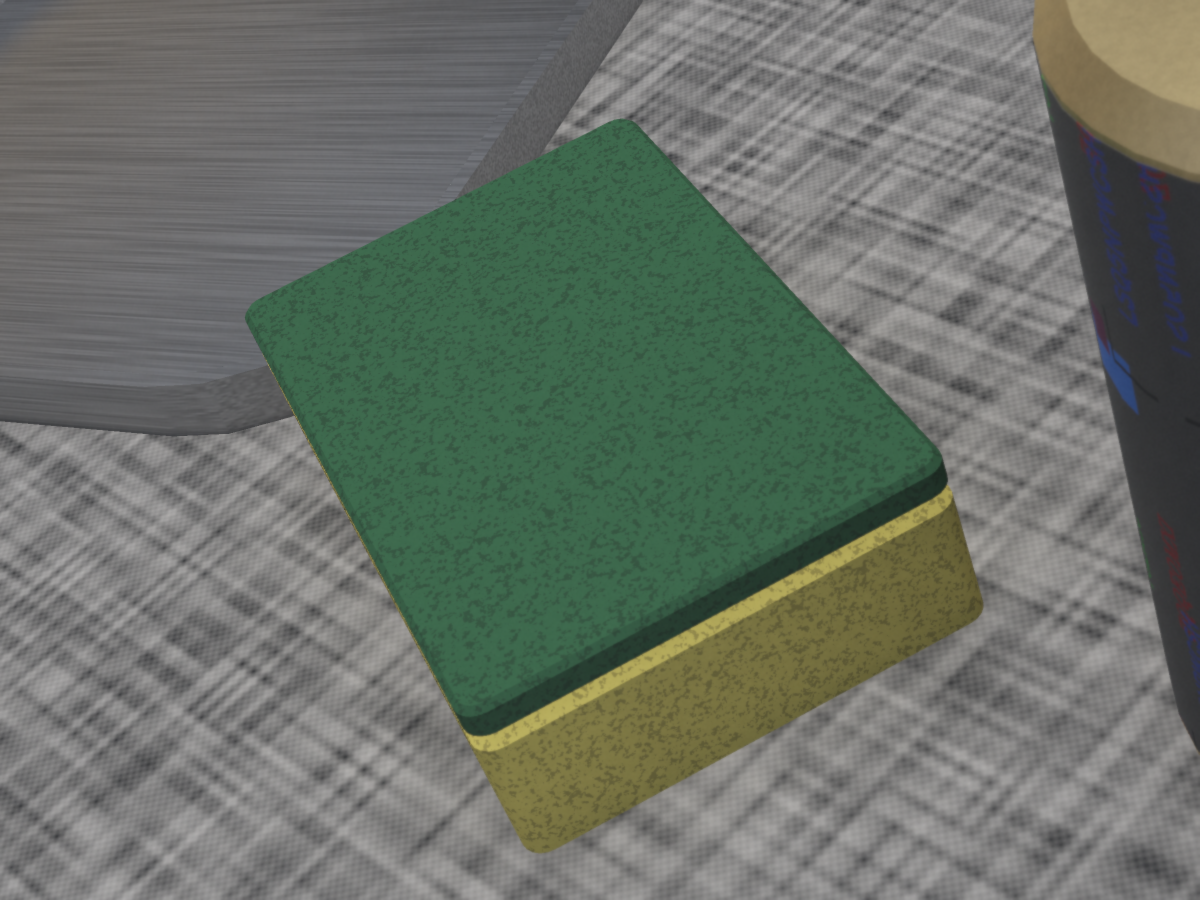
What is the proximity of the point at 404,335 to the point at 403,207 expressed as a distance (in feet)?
0.285

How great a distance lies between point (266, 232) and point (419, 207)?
0.106 ft

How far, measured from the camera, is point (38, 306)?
1.517ft

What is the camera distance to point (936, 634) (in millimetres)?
327

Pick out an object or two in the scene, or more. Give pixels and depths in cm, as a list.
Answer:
- sponge [614, 477]: 32.7 cm

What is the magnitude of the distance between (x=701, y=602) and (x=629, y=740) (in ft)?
0.075

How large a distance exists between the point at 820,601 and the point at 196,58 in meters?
0.259

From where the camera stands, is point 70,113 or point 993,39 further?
point 70,113

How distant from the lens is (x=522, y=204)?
384 millimetres

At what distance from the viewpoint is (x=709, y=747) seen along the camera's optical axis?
32.1 centimetres

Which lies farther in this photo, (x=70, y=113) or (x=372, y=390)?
(x=70, y=113)

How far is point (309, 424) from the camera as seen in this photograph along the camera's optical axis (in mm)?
358

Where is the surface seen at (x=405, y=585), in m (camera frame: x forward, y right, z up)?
(0.324, -0.027, -0.019)

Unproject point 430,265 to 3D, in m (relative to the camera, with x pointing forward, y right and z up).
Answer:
(0.379, -0.027, 0.030)

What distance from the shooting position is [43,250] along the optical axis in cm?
47.8

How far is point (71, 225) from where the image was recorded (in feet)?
1.581

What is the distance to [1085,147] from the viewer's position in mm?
232

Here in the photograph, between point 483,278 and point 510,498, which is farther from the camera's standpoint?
point 483,278
